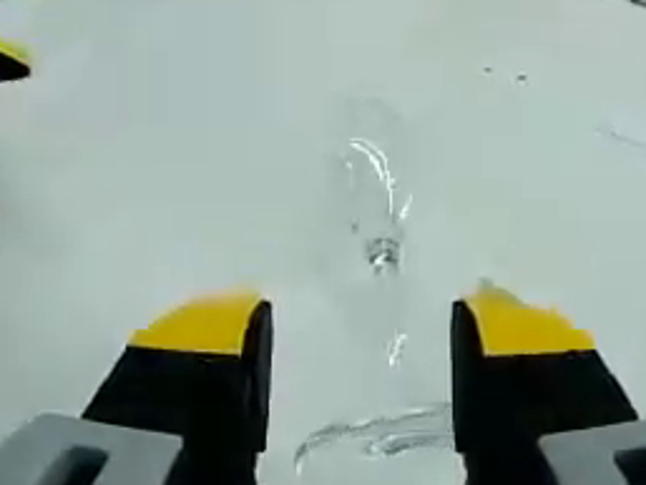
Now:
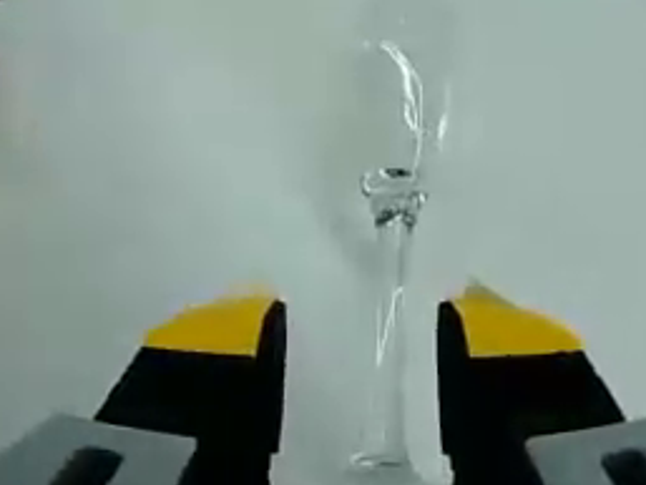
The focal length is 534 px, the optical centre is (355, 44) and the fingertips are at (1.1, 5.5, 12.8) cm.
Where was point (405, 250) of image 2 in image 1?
[387, 293]
